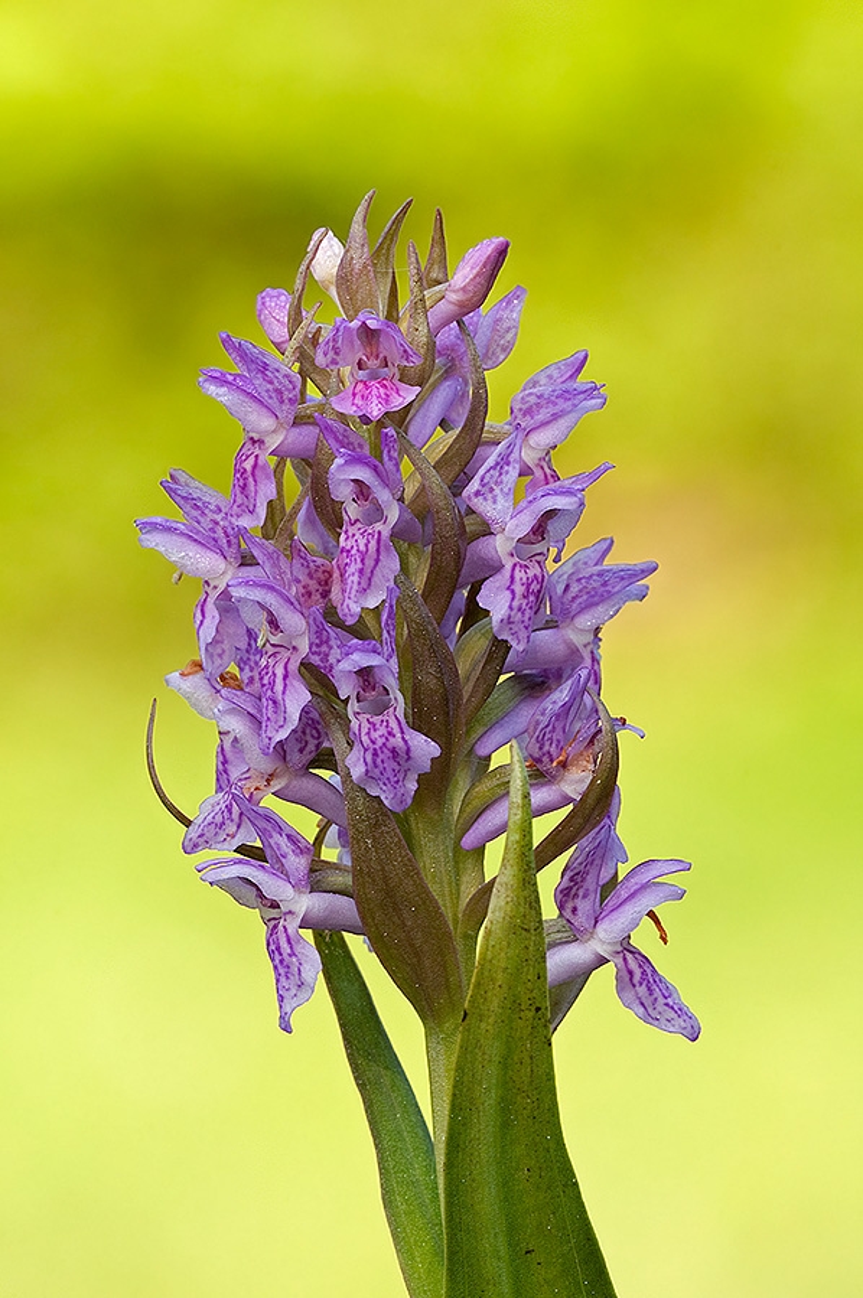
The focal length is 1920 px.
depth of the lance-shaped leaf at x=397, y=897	15.7 centimeters
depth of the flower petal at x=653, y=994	16.7 centimeters
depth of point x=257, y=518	16.2 centimeters
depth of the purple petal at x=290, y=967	16.0 centimeters
